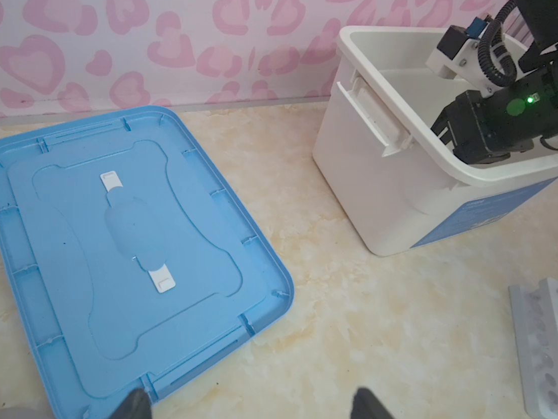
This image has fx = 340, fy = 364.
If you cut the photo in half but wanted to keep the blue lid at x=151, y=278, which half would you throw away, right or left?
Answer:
right
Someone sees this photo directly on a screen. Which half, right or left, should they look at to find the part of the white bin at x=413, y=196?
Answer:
right
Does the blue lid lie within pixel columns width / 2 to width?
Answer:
no
